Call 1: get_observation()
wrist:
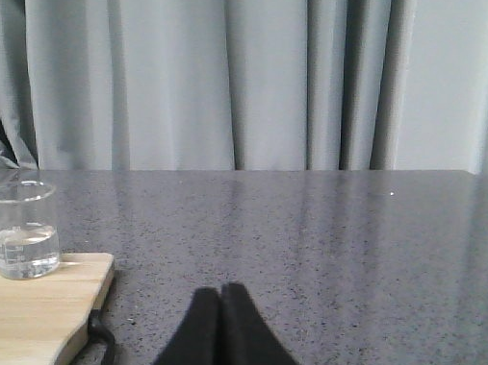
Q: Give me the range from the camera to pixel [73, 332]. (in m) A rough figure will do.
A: 0.27m.
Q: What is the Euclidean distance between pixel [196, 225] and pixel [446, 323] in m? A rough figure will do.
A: 0.26m.
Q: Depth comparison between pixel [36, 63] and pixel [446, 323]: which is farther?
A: Pixel [36, 63].
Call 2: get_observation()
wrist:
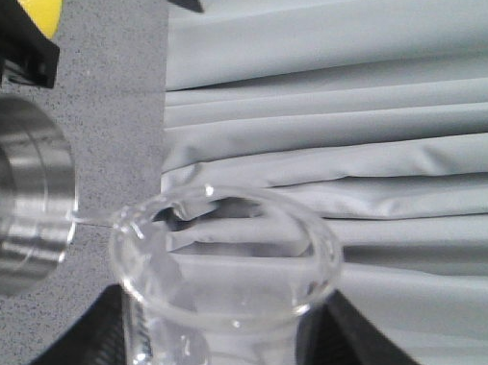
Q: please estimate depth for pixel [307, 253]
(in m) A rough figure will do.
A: 0.12m.
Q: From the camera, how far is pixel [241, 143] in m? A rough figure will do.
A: 0.63m.
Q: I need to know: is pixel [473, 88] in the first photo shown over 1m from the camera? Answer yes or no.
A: No.
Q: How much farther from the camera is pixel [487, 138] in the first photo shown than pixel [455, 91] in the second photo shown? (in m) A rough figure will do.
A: 0.14m.
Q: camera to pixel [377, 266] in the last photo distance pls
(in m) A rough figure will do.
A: 0.58m.
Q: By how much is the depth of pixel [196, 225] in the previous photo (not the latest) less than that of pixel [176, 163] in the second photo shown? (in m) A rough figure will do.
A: 0.17m.
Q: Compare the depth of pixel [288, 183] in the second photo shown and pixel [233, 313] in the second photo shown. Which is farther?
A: Pixel [288, 183] in the second photo shown.
